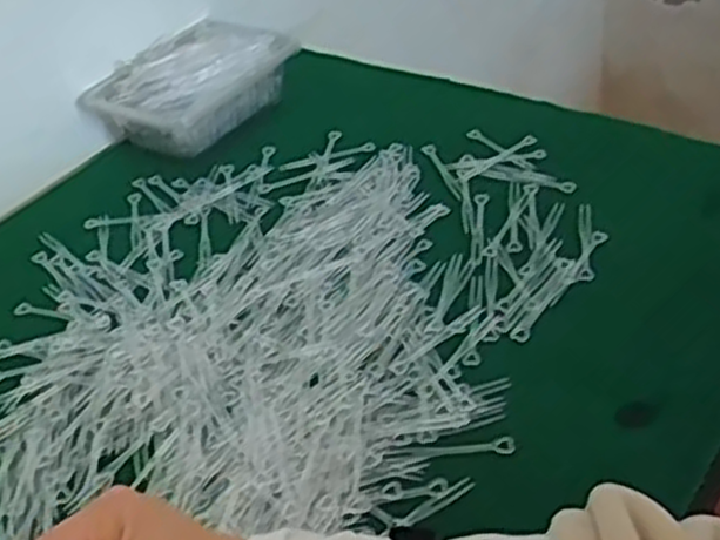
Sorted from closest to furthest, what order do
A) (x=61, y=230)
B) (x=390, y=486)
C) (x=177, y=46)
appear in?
(x=390, y=486) < (x=61, y=230) < (x=177, y=46)

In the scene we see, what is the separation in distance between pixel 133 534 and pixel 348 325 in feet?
0.824

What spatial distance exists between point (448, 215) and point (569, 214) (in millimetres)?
92

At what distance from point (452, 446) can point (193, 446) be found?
0.514ft

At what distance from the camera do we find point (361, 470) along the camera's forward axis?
0.532 meters

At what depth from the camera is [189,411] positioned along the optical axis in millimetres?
579

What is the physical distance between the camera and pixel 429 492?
51.7cm

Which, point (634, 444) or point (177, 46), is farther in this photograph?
point (177, 46)

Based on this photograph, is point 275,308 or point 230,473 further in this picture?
point 275,308

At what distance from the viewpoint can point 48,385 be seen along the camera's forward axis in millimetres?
622

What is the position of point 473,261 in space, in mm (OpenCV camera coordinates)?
(83, -6, 666)

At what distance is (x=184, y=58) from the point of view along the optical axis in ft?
2.736

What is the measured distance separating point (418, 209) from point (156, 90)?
262 mm

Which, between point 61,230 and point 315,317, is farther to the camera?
point 61,230

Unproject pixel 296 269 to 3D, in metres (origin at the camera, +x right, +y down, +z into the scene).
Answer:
(-0.046, 0.000, 0.677)

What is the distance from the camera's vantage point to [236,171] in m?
0.793

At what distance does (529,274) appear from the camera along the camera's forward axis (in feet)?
2.122

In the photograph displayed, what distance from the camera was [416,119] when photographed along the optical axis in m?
0.816

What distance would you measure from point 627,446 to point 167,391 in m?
0.288

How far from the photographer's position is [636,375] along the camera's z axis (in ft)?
1.932

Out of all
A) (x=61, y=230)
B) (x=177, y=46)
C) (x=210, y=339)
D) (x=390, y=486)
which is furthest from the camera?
(x=177, y=46)

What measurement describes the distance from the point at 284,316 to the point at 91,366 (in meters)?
0.134

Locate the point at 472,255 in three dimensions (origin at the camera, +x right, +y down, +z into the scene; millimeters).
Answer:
(83, -11, 671)
